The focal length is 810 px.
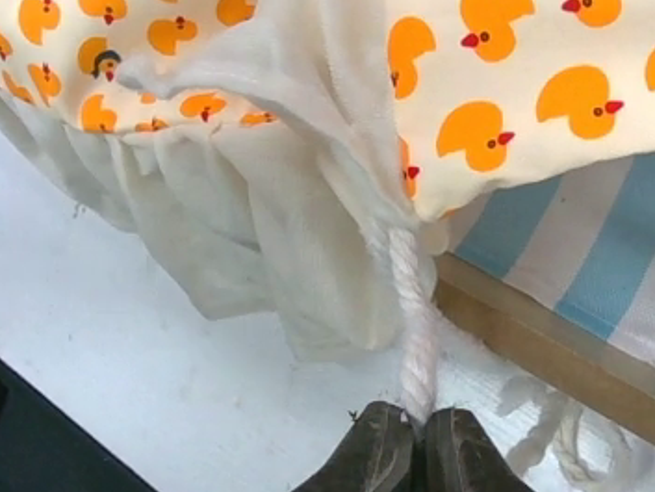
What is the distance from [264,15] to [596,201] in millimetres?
117

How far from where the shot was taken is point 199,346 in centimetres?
44.1

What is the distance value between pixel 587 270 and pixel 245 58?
0.402ft

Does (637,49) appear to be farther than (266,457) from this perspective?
No

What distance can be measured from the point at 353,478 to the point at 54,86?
0.227 m

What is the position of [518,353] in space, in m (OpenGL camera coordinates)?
(0.056, -0.032, -0.231)

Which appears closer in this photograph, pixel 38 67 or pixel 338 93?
pixel 338 93

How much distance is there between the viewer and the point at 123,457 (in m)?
0.466

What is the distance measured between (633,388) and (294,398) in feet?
0.741

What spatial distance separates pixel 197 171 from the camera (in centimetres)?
27.3

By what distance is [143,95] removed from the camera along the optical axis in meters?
0.284

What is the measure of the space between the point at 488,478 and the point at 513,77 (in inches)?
3.86

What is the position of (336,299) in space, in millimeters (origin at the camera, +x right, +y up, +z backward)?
(3, -16, -231)

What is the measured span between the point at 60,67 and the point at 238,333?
0.596 ft

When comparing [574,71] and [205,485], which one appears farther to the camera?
[205,485]

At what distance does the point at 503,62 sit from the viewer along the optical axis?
170mm

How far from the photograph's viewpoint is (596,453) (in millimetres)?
332

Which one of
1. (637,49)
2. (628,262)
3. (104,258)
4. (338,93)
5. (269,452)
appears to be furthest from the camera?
(104,258)

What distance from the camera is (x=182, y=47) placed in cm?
28.5

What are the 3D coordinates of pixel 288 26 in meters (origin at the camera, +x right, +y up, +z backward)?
(-0.008, 0.051, -0.198)

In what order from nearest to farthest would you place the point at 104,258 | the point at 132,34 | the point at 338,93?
the point at 338,93, the point at 132,34, the point at 104,258

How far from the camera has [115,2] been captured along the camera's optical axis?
27.4cm

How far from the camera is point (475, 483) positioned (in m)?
0.097
